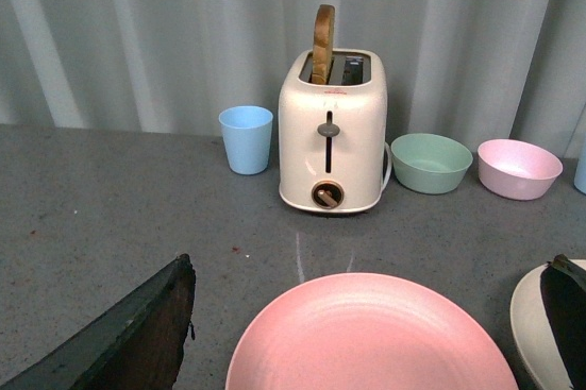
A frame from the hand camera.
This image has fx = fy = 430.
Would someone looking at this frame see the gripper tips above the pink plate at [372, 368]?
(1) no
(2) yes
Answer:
2
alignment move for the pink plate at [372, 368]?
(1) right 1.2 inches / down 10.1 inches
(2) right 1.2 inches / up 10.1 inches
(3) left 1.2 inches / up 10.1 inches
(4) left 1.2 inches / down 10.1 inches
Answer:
1
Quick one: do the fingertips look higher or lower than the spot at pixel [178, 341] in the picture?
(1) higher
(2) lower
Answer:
1
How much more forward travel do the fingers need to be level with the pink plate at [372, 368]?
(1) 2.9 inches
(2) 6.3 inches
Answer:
2
